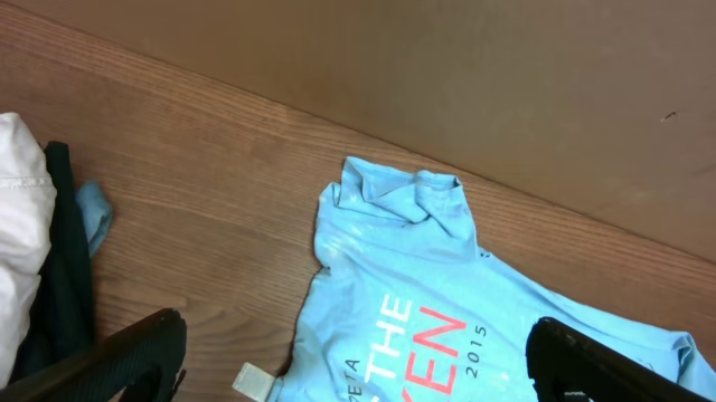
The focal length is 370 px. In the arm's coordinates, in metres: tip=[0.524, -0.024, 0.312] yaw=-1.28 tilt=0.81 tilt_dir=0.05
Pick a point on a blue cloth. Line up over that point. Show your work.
Blue cloth: at (95, 208)
Going straight down, the gripper lands at: (287, 323)
Offset right in the picture ≈ -0.185 m
Offset up in the picture ≈ 0.100 m
Picture right, in the arm's axes = (cos(yaw), sin(yaw)) = (cos(-1.28), sin(-1.28)) = (0.287, -0.958)
Picture up, in the arm's axes = (-sin(yaw), cos(yaw)) = (0.958, 0.287)
Move = offset right * picture right + offset up * picture up = -0.185 * (0.287, -0.958) + 0.100 * (0.958, 0.287) = (0.043, 0.206) m
Target = tip + move = (0.524, -0.024) + (0.043, 0.206) = (0.567, 0.182) m
Distance to move = sqrt(0.043^2 + 0.206^2) = 0.210 m
Lined up already (within 0.02 m)? 0.210 >= 0.02, so no
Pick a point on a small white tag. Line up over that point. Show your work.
Small white tag: at (254, 380)
Going straight down, the gripper lands at: (287, 323)
Offset right in the picture ≈ -0.029 m
Offset up in the picture ≈ -0.054 m
Picture right, in the arm's axes = (cos(yaw), sin(yaw)) = (cos(-1.28), sin(-1.28)) = (0.287, -0.958)
Picture up, in the arm's axes = (-sin(yaw), cos(yaw)) = (0.958, 0.287)
Move = offset right * picture right + offset up * picture up = -0.029 * (0.287, -0.958) + (-0.054) * (0.958, 0.287) = (-0.060, 0.012) m
Target = tip + move = (0.524, -0.024) + (-0.060, 0.012) = (0.464, -0.012) m
Distance to move = sqrt((-0.060)^2 + 0.012^2) = 0.061 m
Lined up already (within 0.02 m)? 0.061 >= 0.02, so no
